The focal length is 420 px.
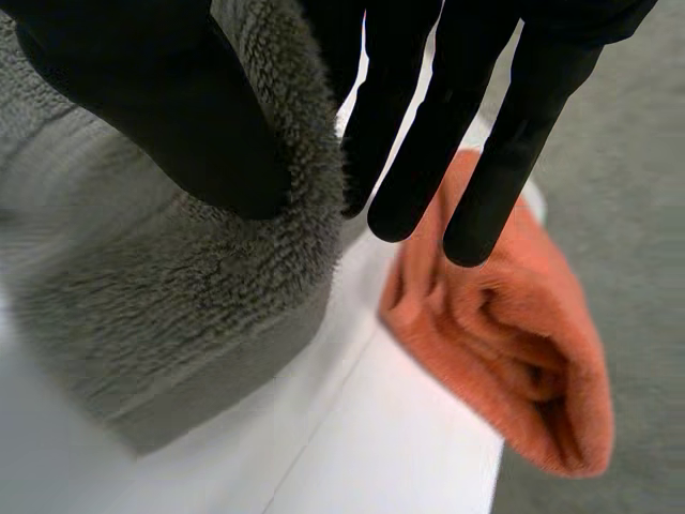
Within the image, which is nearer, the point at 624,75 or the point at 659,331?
the point at 624,75

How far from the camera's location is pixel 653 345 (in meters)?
0.704

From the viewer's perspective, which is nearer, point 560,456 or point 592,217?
point 560,456

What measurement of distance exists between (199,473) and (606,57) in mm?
654

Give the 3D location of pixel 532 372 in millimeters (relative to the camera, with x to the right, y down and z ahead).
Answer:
(142, 87, 308)

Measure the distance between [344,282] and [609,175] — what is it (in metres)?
0.533

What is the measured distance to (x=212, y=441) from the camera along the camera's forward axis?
0.589 ft

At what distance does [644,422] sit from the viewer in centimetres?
78.1

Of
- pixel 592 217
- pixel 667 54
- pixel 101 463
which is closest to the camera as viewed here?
pixel 101 463

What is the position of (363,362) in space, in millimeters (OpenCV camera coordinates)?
(15, 65, 253)

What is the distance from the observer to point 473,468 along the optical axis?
0.269 metres

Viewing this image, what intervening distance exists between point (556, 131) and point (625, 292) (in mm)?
294

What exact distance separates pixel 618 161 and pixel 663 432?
1.750ft

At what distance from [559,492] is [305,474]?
1.042 m

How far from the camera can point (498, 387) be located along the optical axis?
300mm

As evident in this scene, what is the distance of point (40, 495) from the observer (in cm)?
13.8

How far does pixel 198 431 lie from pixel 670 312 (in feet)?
2.506

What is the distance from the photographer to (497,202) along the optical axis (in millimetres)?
128

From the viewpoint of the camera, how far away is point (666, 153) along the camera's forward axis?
22.37 inches

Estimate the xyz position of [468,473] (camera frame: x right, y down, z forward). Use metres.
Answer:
(0.082, 0.139, 0.264)

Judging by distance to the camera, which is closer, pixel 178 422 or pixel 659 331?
pixel 178 422

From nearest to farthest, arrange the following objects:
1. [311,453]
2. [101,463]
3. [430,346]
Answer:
[101,463] < [311,453] < [430,346]

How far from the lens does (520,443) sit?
0.300 m
